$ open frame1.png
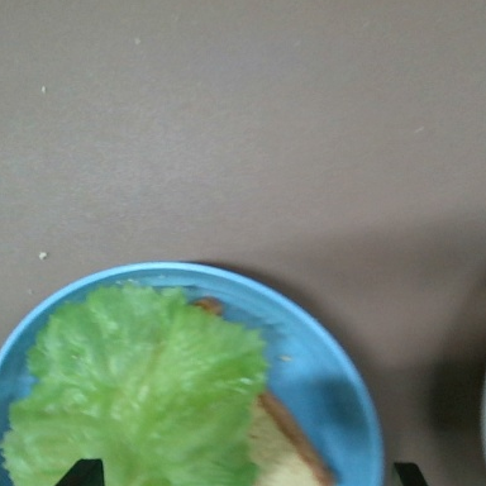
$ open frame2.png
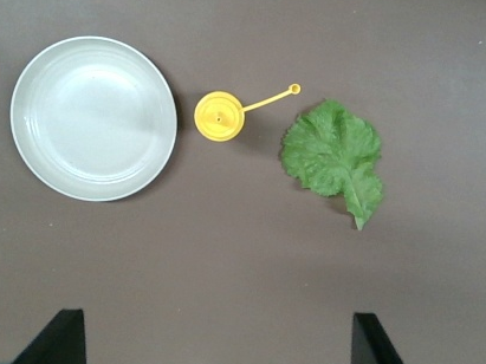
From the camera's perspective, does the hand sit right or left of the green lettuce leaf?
left
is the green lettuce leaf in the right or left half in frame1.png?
left
